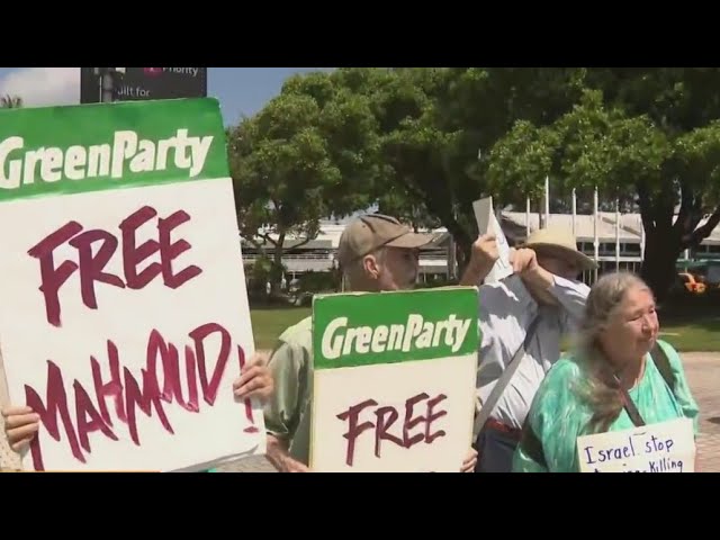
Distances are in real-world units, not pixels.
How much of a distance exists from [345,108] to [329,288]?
523 cm

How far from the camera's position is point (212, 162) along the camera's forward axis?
90.4 inches

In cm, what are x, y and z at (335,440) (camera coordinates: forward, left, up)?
(244, 6, -43)

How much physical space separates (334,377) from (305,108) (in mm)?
26116

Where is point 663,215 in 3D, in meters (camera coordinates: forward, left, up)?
(23.22, -7.24, 1.30)

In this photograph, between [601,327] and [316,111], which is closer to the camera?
[601,327]

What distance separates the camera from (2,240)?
82.8 inches

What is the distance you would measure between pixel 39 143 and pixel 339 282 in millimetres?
1734

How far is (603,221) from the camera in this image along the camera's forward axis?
151 feet

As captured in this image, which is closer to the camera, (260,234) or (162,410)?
(162,410)

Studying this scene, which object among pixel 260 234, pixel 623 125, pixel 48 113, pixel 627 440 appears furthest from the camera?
pixel 260 234

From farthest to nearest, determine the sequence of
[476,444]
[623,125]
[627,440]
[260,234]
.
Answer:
[260,234] > [623,125] > [476,444] > [627,440]

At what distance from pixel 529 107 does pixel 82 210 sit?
1932 centimetres

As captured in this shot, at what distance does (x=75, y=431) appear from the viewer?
85.0 inches

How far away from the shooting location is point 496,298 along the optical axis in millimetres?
3377

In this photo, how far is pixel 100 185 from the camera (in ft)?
7.22

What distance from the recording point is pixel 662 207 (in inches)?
897

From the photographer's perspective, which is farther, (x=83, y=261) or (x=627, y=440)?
(x=627, y=440)

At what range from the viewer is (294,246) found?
44375mm

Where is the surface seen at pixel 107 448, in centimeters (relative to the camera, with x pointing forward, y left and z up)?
(218, 57, -40)

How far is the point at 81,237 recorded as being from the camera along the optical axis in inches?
85.7

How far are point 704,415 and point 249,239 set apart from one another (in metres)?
30.7

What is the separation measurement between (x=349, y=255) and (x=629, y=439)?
96cm
